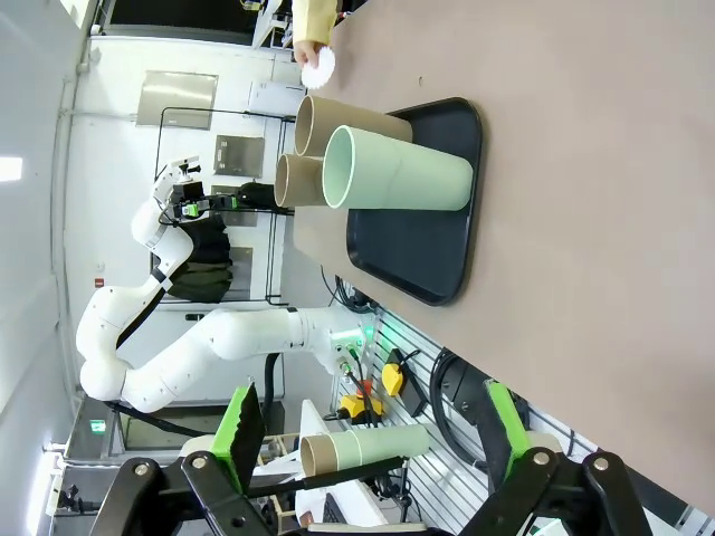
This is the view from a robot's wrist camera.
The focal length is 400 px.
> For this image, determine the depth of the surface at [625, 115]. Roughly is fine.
Around 268 millimeters.
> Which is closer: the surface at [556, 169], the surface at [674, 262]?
The surface at [674, 262].
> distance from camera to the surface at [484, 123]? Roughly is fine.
Around 432 millimeters.
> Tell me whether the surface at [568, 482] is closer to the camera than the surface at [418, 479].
Yes.
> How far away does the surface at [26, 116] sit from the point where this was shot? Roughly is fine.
Around 2293 millimeters.
